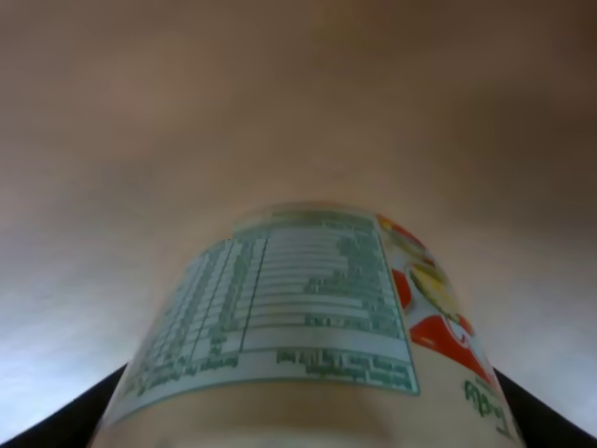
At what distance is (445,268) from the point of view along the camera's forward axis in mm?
252

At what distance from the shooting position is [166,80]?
26.0 cm

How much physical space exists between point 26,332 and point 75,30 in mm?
194

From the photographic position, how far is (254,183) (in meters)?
0.257

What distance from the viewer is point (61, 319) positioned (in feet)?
0.830

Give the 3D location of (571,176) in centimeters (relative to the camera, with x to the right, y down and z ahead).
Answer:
(17.7, -3.1, 25.5)

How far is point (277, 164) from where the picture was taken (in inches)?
10.12

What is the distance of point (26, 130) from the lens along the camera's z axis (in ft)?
0.849

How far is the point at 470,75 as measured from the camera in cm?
25.9

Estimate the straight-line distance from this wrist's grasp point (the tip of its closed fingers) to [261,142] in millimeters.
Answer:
186

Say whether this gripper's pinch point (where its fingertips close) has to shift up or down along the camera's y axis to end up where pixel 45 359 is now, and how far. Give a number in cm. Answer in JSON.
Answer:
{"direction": "down", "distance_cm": 4.9}

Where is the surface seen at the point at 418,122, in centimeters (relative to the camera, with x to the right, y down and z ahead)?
(7.8, -6.5, 25.8)

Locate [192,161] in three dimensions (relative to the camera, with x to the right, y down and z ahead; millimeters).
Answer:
(-67, -40, 257)

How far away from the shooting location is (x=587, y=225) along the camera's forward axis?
253 mm

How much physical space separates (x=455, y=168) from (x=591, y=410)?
0.174 meters

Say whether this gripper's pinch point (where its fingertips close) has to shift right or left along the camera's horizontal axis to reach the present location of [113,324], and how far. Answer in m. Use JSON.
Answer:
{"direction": "left", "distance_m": 0.117}

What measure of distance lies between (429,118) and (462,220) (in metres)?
0.069

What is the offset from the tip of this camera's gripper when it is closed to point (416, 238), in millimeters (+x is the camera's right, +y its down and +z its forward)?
(72, -25, 159)

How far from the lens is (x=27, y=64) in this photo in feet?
0.855

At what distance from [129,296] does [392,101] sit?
0.207 metres

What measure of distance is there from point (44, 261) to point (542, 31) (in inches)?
13.97

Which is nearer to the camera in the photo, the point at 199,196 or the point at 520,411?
the point at 520,411

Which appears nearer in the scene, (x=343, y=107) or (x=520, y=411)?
(x=520, y=411)

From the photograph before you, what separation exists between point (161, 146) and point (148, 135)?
0.011 meters

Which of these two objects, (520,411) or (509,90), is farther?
(509,90)
